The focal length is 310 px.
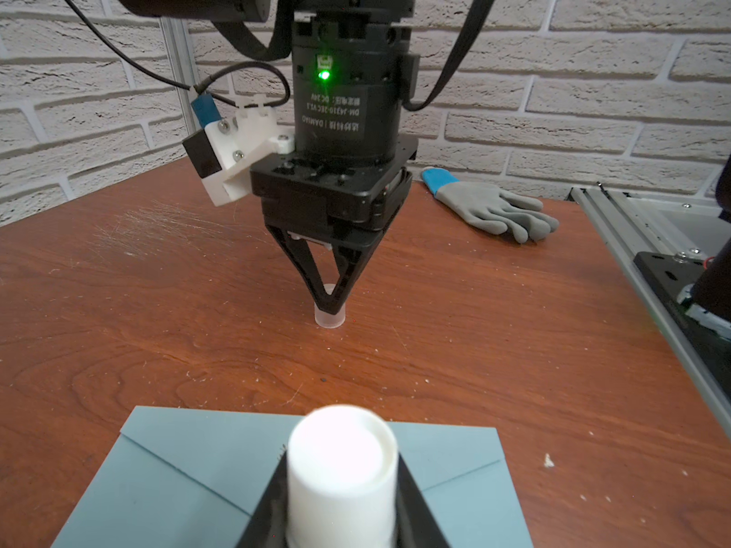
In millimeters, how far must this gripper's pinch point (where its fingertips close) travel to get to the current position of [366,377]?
125

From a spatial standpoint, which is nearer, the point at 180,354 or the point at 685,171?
the point at 180,354

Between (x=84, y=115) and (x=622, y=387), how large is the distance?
0.733m

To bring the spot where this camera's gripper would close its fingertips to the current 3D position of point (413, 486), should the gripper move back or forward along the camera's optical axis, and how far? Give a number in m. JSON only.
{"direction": "back", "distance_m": 0.024}

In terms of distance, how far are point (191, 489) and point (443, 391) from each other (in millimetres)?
159

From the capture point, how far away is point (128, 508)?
140 millimetres

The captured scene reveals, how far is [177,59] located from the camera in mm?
586

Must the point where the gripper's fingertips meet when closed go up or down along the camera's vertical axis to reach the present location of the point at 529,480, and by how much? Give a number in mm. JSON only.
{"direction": "down", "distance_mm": 51}

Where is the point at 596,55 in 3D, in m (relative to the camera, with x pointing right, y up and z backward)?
(0.315, 0.279, -0.461)

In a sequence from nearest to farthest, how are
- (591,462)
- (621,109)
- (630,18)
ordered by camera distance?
(591,462), (630,18), (621,109)

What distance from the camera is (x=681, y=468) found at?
187mm

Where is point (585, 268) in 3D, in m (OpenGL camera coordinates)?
(0.236, 0.005, -0.353)

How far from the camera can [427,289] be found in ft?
0.996

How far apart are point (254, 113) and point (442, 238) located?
25.8cm

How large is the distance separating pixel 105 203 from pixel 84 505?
41.7cm

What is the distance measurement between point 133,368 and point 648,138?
0.695m

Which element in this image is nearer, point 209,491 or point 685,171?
point 209,491

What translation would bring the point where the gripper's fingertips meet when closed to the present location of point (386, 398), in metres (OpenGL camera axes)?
(0.021, -0.023, -0.112)

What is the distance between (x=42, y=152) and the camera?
41.5 centimetres

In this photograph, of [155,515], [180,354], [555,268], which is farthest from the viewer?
[555,268]

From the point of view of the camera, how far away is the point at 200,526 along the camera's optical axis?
138mm

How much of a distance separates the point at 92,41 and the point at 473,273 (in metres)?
0.645

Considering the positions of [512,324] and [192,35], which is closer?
[512,324]

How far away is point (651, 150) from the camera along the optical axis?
0.502m

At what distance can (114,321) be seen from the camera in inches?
9.50

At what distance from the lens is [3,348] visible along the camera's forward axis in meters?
0.212

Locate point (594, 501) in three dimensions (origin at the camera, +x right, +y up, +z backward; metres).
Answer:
(0.119, -0.112, -0.167)
